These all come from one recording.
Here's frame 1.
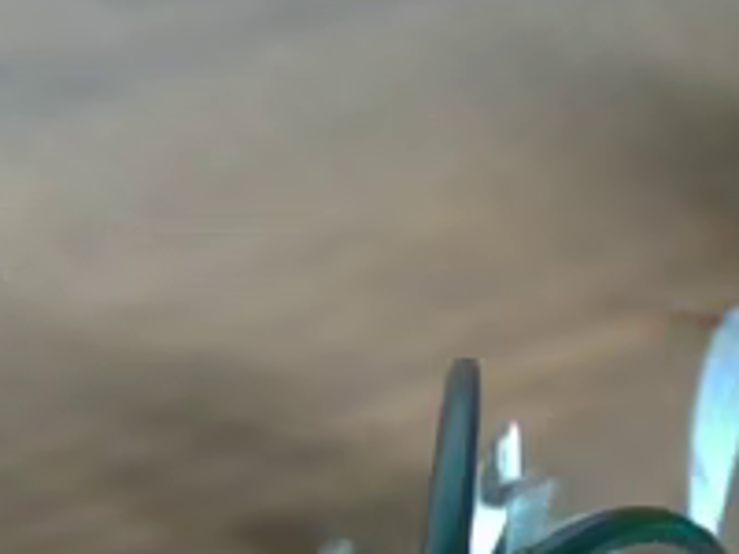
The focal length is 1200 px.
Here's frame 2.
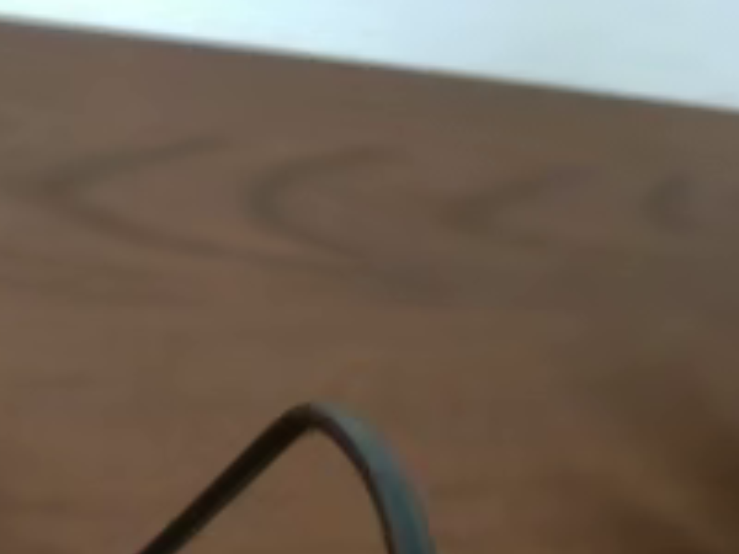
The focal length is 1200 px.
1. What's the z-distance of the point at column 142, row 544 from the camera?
16.0 inches
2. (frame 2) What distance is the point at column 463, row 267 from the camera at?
22.3 inches
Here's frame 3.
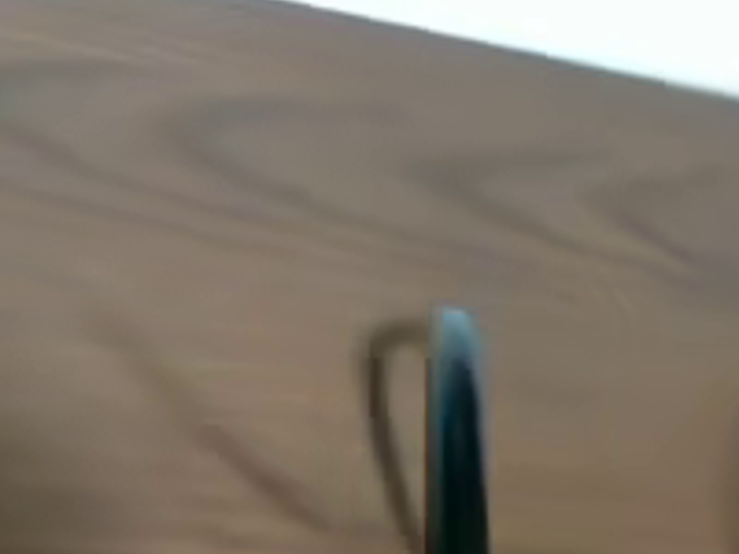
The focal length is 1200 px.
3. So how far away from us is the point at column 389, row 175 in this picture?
20.3 inches
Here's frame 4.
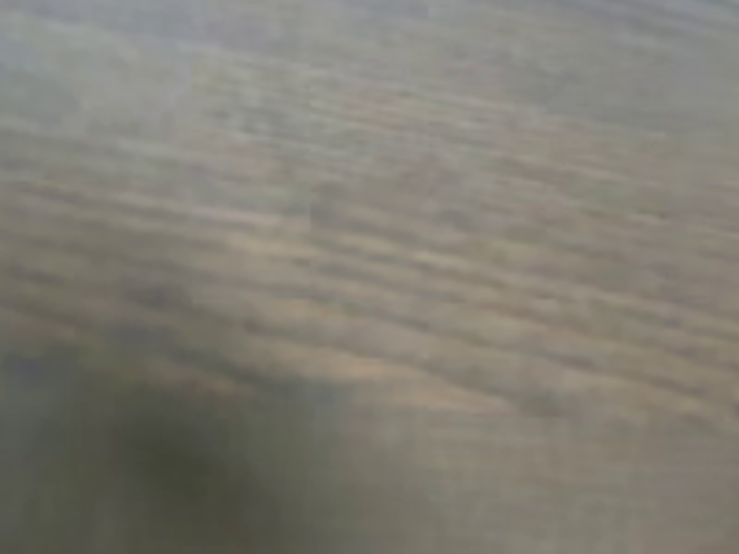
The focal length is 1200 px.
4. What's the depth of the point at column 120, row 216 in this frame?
15.5 inches
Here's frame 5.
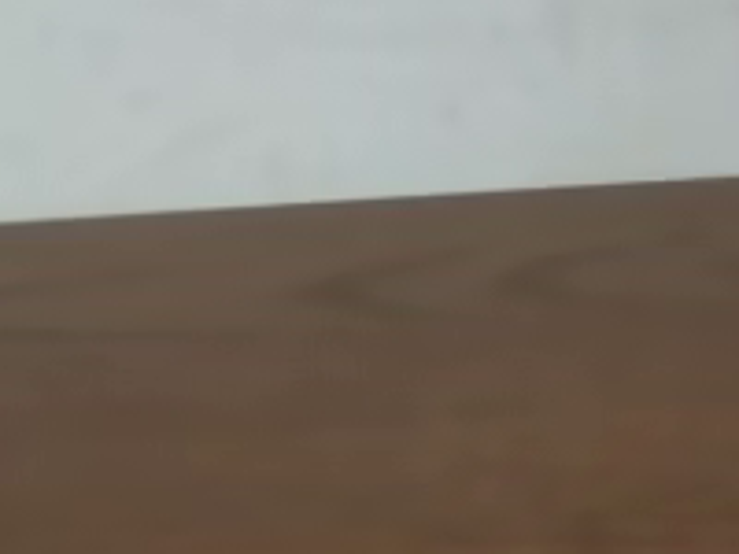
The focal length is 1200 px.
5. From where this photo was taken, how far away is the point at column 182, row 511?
15.9 inches
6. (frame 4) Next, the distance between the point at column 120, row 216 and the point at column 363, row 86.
4.3 inches
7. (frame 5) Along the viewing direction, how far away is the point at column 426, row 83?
23.5 inches
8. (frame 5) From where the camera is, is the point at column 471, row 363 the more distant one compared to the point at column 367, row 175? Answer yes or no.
no
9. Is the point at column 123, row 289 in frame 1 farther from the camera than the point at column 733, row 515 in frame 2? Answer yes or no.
no
